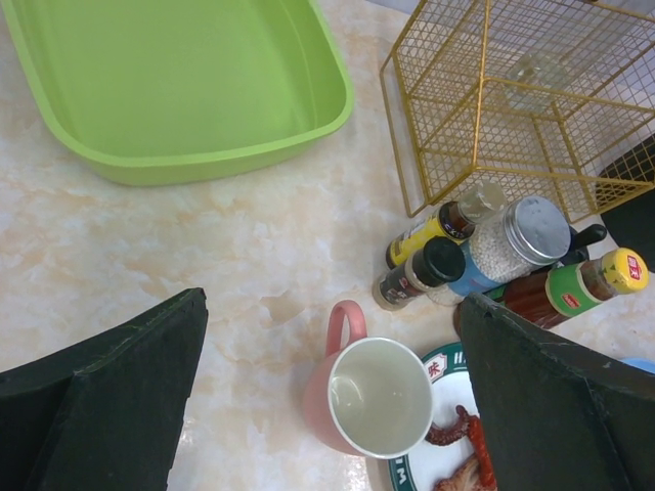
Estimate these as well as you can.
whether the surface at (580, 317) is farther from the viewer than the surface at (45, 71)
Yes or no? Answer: yes
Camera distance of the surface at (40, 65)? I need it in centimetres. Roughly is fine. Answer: Looking through the camera, the surface at (40, 65) is about 37 cm away.
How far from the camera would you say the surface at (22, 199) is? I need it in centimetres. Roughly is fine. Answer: The surface at (22, 199) is at a depth of 37 cm.
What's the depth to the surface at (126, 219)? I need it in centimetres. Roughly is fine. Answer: The depth of the surface at (126, 219) is 40 cm.
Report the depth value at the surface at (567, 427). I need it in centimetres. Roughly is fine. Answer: The surface at (567, 427) sits 8 cm from the camera.
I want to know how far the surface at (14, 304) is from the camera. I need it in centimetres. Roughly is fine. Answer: Along the camera's viewing axis, the surface at (14, 304) is 34 cm out.
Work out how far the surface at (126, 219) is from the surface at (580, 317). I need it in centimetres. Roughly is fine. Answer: As the crow flies, the surface at (126, 219) to the surface at (580, 317) is 52 cm.
